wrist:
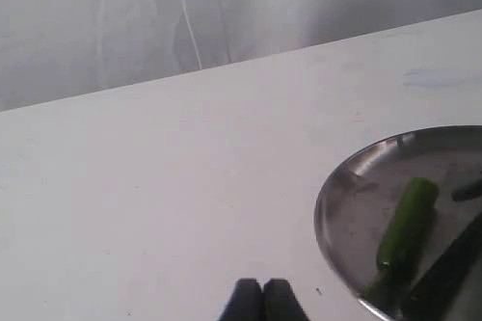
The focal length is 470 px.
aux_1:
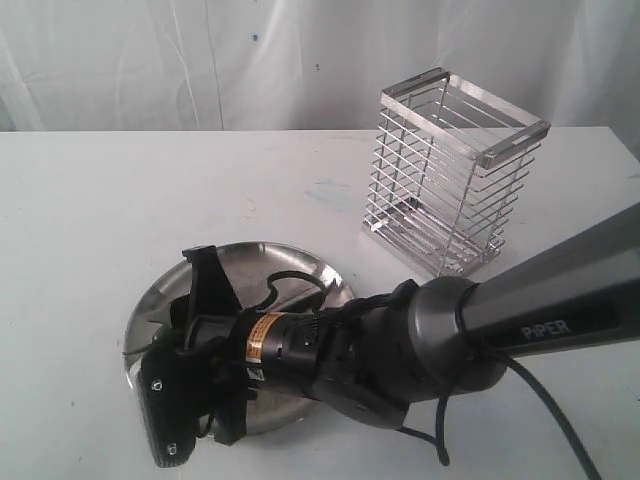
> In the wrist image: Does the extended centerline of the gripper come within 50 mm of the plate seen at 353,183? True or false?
False.
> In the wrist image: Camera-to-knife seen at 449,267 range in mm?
314 mm.
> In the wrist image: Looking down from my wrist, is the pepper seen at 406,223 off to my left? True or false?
False.
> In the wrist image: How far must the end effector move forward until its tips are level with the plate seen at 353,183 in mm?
274 mm.
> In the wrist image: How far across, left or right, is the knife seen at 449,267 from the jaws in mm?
126 mm right.
